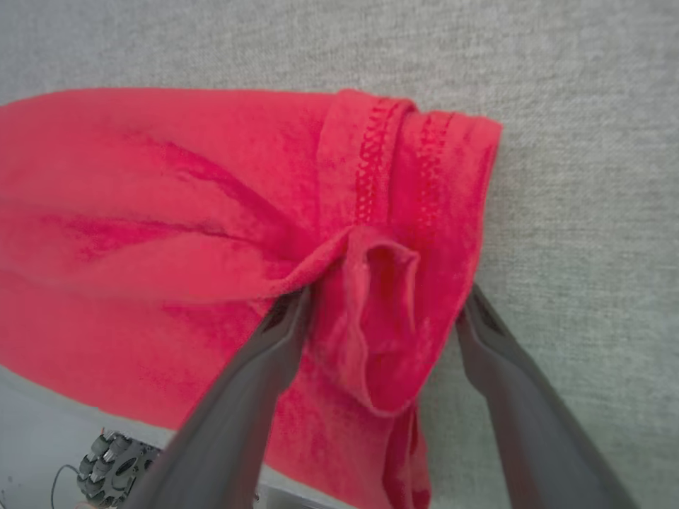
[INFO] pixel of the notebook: can't see any notebook
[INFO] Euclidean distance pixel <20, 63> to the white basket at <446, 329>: no white basket in view
